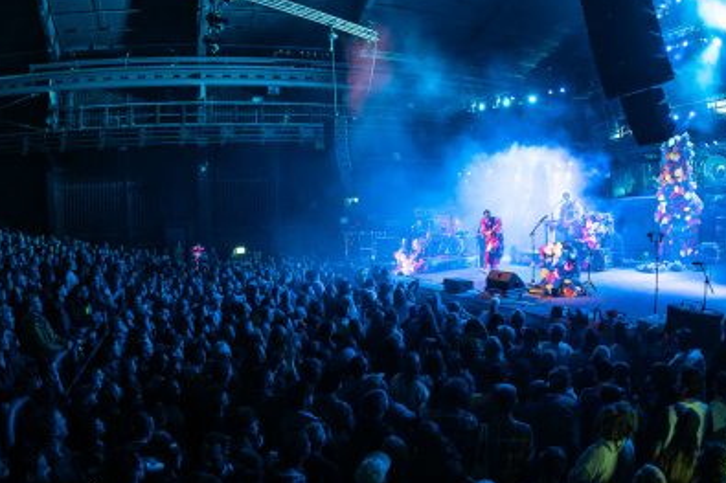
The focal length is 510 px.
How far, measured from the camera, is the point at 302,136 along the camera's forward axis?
737 inches

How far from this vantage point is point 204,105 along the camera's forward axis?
18.8m

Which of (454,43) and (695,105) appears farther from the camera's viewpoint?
(454,43)

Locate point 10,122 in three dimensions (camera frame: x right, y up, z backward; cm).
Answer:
(-1330, 450, -1806)

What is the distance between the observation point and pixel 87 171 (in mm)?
18268

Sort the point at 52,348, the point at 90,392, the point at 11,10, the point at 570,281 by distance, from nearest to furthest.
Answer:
the point at 90,392 < the point at 52,348 < the point at 570,281 < the point at 11,10

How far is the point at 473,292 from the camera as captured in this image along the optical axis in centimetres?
1173

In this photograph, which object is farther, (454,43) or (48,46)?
(454,43)

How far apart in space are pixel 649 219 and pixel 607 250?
7.16 feet

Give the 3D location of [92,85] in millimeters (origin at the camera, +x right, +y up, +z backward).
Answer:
(-9421, 5440, -16914)

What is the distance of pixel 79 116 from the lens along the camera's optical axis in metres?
18.5

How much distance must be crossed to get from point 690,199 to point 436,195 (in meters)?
8.21

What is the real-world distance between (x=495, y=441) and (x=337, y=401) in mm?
1098

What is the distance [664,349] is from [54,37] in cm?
1894

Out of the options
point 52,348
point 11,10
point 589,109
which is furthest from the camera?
point 589,109

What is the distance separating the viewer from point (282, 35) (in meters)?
18.3

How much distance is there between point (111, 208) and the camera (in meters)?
18.5

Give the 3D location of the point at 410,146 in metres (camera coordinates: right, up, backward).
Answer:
(1.79, 3.75, -20.16)

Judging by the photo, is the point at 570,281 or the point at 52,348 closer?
the point at 52,348

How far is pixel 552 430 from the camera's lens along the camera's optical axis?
151 inches

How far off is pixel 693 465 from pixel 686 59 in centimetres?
1627

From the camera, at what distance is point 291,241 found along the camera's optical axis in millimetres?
19474

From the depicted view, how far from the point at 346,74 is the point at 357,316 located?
46.0ft
